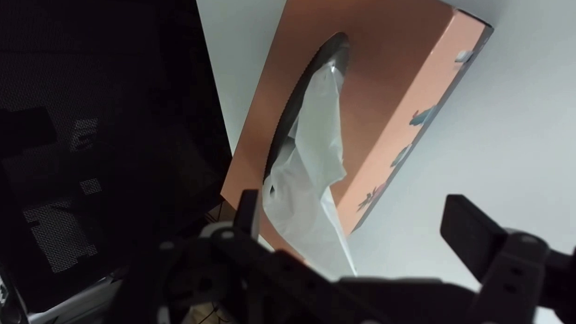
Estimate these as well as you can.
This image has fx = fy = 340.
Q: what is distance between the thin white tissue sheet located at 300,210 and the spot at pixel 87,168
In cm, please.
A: 46.2
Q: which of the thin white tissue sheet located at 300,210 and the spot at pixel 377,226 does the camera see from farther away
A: spot at pixel 377,226
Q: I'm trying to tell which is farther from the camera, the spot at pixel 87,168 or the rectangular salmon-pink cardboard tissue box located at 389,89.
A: spot at pixel 87,168
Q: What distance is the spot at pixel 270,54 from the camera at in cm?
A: 27.3
